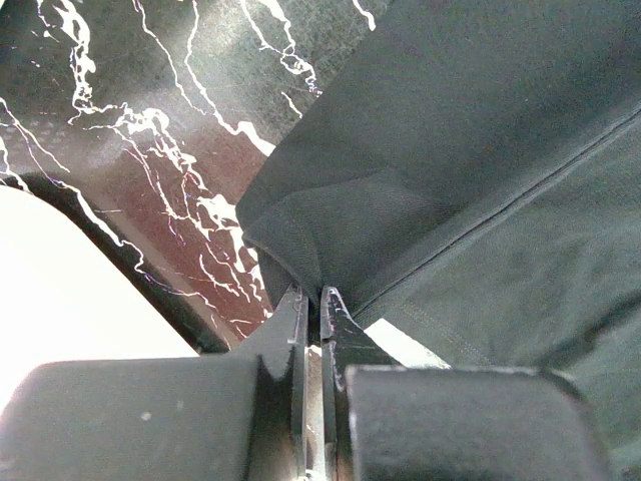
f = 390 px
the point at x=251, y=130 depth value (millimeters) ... 237
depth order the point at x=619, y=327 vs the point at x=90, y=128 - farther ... point at x=90, y=128
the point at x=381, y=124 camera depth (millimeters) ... 188
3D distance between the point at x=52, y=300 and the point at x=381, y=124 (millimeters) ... 279
